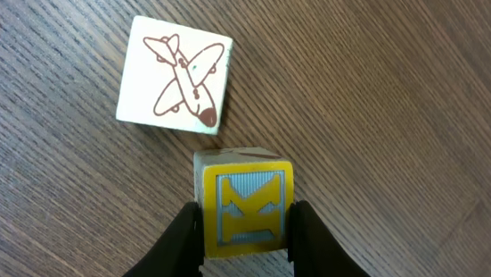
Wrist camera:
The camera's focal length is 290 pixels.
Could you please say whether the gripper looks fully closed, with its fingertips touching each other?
No, its fingertips are apart, on either side of a block with a yellow and grey face.
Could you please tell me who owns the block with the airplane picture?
Sorry, I can't tell.
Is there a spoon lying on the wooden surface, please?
No, there is no spoon in view.
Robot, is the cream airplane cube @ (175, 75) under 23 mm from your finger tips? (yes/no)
no
